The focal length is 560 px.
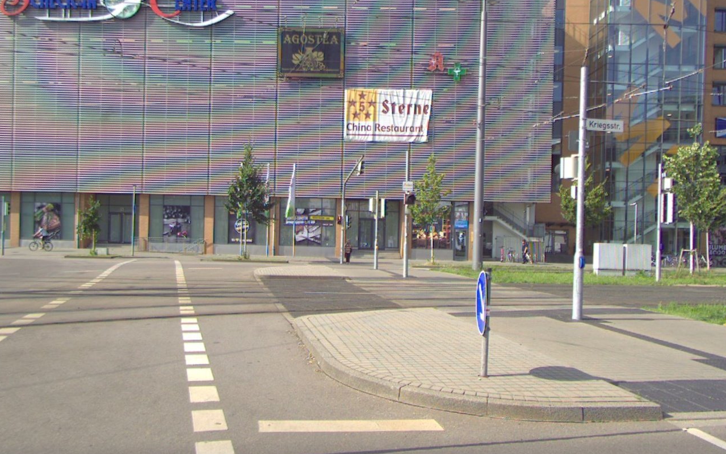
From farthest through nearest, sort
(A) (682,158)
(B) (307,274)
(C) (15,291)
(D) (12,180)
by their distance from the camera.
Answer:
(D) (12,180), (A) (682,158), (B) (307,274), (C) (15,291)

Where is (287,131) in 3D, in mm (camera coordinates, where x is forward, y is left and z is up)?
(44950, 6138, 7379)

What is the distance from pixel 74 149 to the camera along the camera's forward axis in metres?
43.6

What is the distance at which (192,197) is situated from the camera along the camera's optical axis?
4494cm

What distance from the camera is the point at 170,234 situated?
146ft

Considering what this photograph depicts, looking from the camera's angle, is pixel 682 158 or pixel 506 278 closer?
pixel 506 278

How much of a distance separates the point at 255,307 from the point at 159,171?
3735 centimetres

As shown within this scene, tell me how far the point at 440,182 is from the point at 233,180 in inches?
675

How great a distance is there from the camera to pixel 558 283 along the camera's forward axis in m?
18.6

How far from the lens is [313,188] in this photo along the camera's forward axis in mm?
44654

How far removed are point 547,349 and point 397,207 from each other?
133 ft

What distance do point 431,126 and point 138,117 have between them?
2350cm

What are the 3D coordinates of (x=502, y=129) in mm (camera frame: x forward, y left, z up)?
(47684, -11436, 7748)

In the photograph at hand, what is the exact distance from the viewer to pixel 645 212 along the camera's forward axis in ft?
165

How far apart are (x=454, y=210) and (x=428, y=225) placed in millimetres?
2458

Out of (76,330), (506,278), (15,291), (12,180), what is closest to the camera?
(76,330)

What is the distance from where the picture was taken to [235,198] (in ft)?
120

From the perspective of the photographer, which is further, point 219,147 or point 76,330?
point 219,147

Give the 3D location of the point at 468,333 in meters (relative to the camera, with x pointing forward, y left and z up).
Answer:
(7.37, -1.36, -1.32)

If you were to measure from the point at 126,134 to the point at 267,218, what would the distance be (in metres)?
13.1

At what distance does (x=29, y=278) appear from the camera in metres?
14.4

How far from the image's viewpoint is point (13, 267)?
57.8ft

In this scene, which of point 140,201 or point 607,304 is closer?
point 607,304
